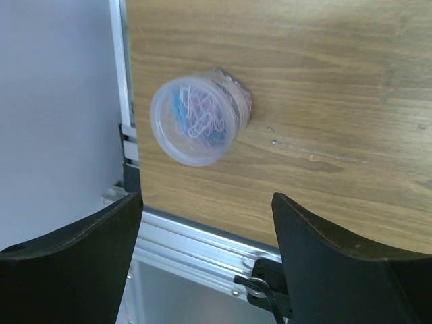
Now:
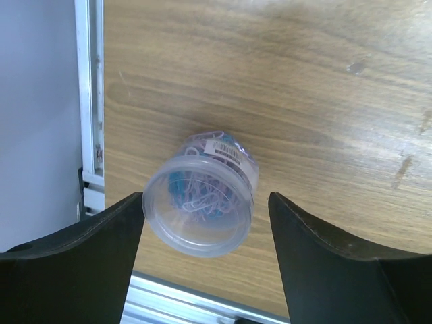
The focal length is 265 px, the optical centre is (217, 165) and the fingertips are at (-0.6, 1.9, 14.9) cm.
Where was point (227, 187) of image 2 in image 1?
[217, 105]
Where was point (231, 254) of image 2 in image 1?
[243, 189]
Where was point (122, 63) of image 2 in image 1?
[140, 19]
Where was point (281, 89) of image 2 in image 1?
[266, 19]
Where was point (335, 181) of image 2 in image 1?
[325, 102]
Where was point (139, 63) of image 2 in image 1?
[153, 17]
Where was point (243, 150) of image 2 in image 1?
[236, 81]
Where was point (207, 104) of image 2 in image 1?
[206, 44]
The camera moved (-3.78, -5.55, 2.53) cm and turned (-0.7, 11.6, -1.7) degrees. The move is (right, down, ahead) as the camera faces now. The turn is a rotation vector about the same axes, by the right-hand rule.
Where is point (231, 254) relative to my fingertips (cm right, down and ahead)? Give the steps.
Same point in image 1: (243, 189)
Lens distortion: small
Without the rotation = (243, 189) rotated by (0.7, -11.6, 1.7) degrees = (188, 186)
Disparity in y = 186 - 254 = -68 px
Pixels from centre = 186 - 165 = 21 px
Depth = (focal length * move down - pixels from centre * move ahead) / disparity = (265 * (-5.55) - 21 * 2.53) / (-68) = (-1470.75 - 53.13) / (-68) = -1523.88 / (-68) = 22.4 cm
Right of the camera = (x - centre x) * depth / focal length = (231 - 217) * 22.4 / 265 = 1.2 cm
Down from the camera = (y - centre y) * depth / focal length = (254 - 165) * 22.4 / 265 = 7.5 cm
From the fingertips = (right, down, depth) - fingertips = (1.2, 7.5, 22.4) - (-0.6, 1.9, 14.9) = (1.8, 5.6, 7.5) cm
Between the fingers? no
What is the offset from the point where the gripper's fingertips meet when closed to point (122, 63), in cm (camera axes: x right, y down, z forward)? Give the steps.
Same point in image 1: (140, 19)
Lens distortion: small
Without the rotation = (140, 19) rotated by (0.7, -11.6, 1.7) degrees = (81, -1)
Disparity in y = -1 - 63 = -64 px
Pixels from centre = -1 - 165 = -166 px
Depth = (focal length * move down - pixels from centre * move ahead) / disparity = (265 * (-5.55) - (-166) * 2.53) / (-64) = (-1470.75 - (-419.98)) / (-64) = -1050.77 / (-64) = 16.4 cm
Right of the camera = (x - centre x) * depth / focal length = (122 - 217) * 16.4 / 265 = -5.9 cm
Down from the camera = (y - centre y) * depth / focal length = (63 - 165) * 16.4 / 265 = -6.3 cm
From the fingertips = (right, down, depth) - fingertips = (-5.9, -6.3, 16.4) - (-0.6, 1.9, 14.9) = (-5.3, -8.2, 1.5) cm
Between the fingers? no
